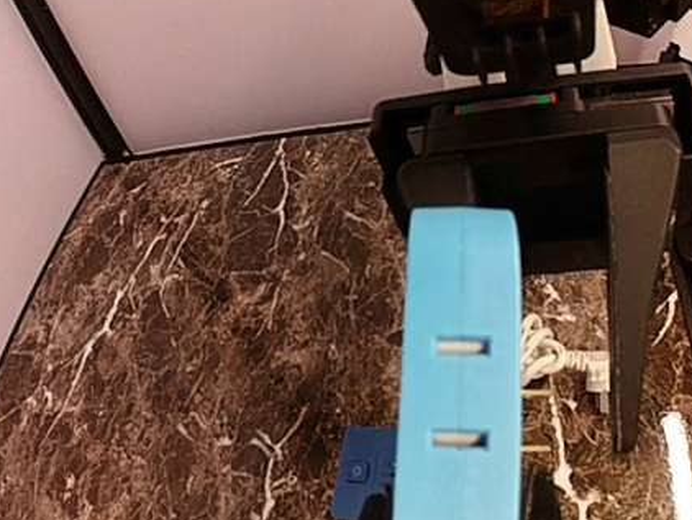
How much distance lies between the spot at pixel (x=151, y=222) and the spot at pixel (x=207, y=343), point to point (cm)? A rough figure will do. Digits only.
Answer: 21
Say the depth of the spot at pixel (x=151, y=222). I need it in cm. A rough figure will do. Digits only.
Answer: 66
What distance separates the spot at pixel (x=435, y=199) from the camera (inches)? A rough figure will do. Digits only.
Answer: 6
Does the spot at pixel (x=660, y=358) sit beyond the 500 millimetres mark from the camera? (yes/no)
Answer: No
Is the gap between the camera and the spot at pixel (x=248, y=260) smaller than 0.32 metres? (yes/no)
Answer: No
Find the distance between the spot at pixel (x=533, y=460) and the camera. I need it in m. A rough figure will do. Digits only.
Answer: 0.37
